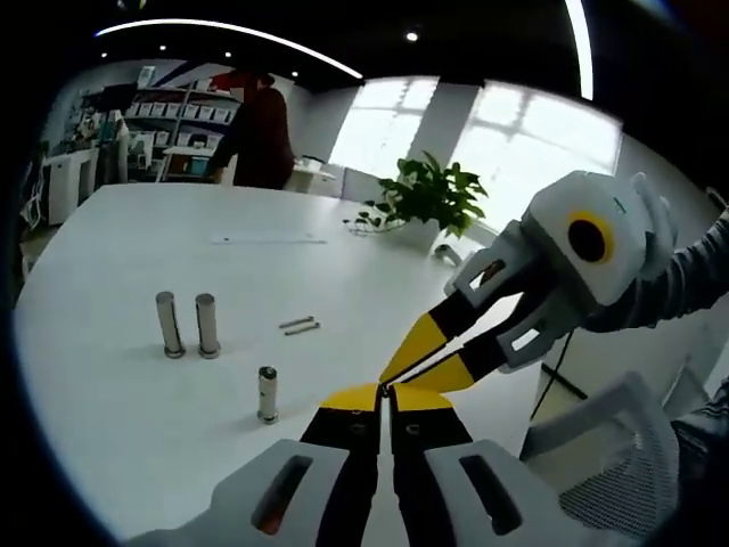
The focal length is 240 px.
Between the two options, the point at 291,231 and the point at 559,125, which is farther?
the point at 559,125

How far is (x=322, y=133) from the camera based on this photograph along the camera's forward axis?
4.190 meters

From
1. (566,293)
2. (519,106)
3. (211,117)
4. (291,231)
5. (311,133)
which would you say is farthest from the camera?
(311,133)

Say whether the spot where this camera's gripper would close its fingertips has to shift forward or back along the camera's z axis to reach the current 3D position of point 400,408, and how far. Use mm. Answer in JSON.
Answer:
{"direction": "back", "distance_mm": 31}

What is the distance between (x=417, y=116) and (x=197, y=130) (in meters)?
3.982

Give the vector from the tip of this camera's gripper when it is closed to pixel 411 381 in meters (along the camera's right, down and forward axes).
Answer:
(0.015, -0.002, 0.010)

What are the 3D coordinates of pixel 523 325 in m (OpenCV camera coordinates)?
(0.084, 0.027, 0.121)

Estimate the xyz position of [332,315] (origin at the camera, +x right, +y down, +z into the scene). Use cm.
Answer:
(-6.8, 5.2, 34.1)

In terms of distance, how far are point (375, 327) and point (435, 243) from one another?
775mm

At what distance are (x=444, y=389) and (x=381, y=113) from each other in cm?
411.4

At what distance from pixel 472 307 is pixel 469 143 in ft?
9.623

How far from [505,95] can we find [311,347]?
324.8 centimetres

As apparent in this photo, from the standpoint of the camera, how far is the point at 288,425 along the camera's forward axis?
16.9 cm

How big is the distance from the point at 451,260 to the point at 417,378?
2.825 feet

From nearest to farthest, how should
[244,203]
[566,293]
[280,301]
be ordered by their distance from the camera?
[566,293] < [280,301] < [244,203]

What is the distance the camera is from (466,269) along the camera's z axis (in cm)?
13.8

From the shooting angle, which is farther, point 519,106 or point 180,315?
point 519,106

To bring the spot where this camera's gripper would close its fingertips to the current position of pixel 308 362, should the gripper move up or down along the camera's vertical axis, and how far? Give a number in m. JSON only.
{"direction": "down", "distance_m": 0.033}

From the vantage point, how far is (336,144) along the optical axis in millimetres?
3927

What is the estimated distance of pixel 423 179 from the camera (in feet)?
2.797

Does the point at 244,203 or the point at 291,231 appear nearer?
the point at 291,231

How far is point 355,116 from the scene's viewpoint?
11.780ft

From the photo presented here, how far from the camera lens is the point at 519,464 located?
0.143 ft

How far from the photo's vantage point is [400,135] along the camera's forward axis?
3.006 metres

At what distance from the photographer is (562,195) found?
0.089 metres

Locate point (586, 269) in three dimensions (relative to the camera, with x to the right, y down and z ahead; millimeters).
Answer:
(107, -5, 91)

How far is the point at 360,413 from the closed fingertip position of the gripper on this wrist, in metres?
0.036
